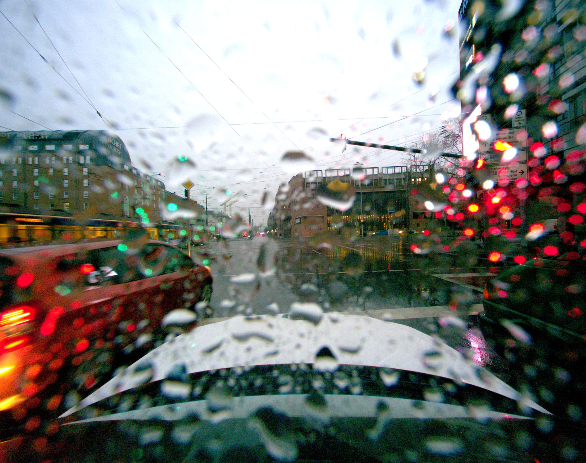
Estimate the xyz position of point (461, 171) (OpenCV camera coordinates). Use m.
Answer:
(9.60, -3.41, 12.80)

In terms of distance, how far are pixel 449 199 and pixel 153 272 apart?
15309mm

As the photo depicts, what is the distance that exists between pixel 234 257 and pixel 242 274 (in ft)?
21.1

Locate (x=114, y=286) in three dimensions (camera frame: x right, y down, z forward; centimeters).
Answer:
(-212, 65, 254)

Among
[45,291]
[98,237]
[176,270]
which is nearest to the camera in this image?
[45,291]

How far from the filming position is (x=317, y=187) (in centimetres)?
6675

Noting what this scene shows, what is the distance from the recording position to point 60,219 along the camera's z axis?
1252 cm

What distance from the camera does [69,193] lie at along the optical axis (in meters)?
52.3

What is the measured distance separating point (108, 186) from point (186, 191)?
5992 cm

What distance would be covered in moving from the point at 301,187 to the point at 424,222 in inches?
1476

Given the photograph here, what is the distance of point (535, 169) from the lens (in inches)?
443

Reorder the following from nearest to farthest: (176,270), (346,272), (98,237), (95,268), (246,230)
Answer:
(95,268)
(98,237)
(176,270)
(346,272)
(246,230)

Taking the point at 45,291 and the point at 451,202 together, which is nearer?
the point at 45,291

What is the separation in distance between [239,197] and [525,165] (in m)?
15.2

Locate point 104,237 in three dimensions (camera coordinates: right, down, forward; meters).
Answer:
(-2.29, 0.08, 2.61)

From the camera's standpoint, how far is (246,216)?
57.2m

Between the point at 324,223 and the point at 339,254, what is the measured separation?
52526mm

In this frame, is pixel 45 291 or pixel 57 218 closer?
pixel 45 291

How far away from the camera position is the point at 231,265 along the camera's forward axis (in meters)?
10.6

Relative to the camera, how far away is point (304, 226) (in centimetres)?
6693

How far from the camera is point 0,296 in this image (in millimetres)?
1925

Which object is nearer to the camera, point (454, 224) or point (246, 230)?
point (454, 224)

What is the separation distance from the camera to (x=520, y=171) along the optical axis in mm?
11716
